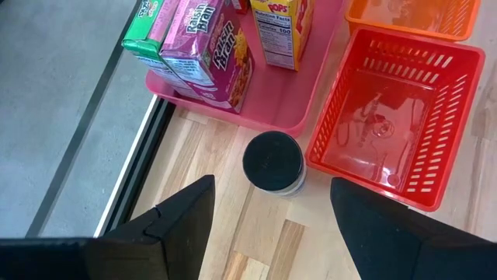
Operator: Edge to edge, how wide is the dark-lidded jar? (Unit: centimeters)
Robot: Approx. 4.6 centimeters.
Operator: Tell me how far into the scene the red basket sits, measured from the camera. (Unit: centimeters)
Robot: Approx. 27.0 centimeters.
